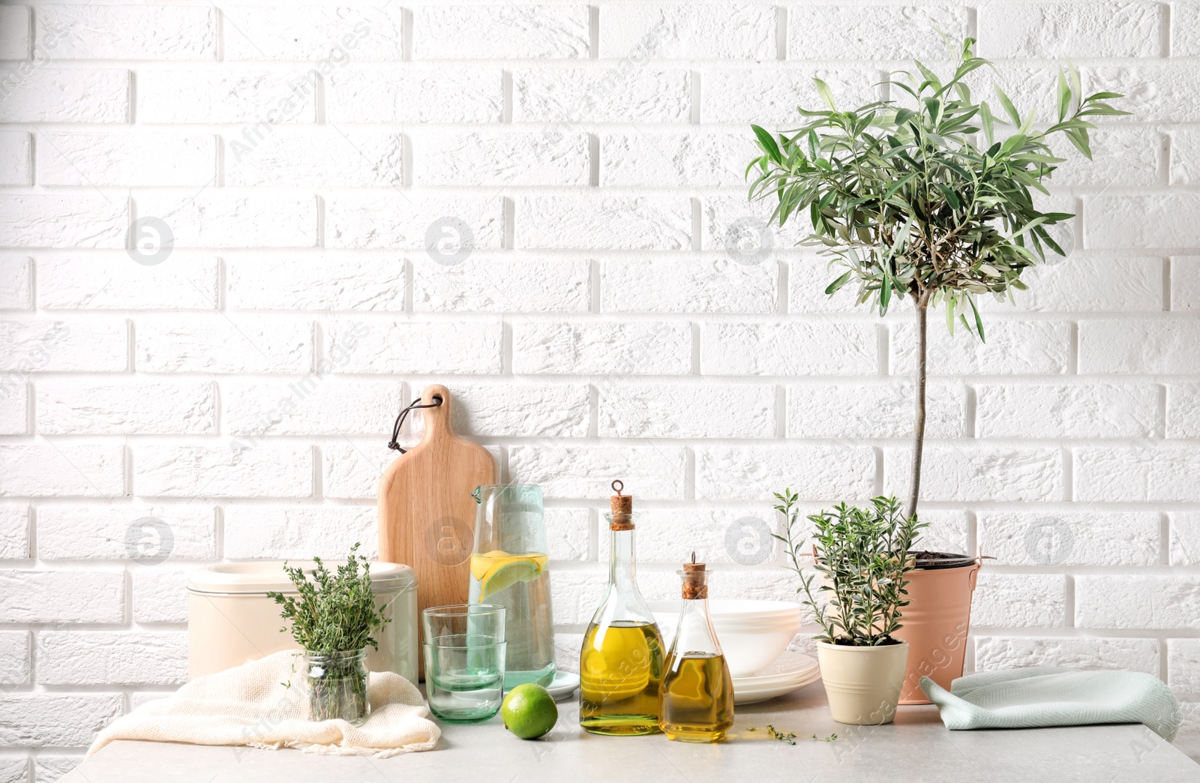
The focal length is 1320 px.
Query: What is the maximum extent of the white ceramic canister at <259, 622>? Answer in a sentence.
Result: My estimate is 0.8 ft.
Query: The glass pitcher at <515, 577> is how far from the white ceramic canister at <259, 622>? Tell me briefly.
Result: Straight line: 0.9 ft.
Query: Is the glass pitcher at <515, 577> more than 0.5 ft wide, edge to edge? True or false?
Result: False
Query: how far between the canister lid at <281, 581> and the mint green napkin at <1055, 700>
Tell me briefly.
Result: Approximately 2.8 ft.
